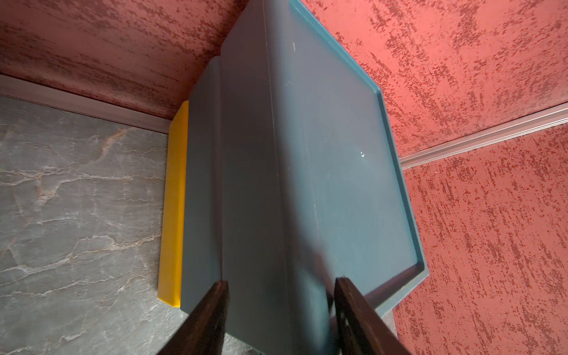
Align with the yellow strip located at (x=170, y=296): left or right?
The answer is left.
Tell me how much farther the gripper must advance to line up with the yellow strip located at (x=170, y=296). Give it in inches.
The yellow strip located at (x=170, y=296): 2.2 inches.
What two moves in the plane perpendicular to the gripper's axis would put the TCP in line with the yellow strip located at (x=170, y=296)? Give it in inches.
Go 4.1 inches left and 3.5 inches down.
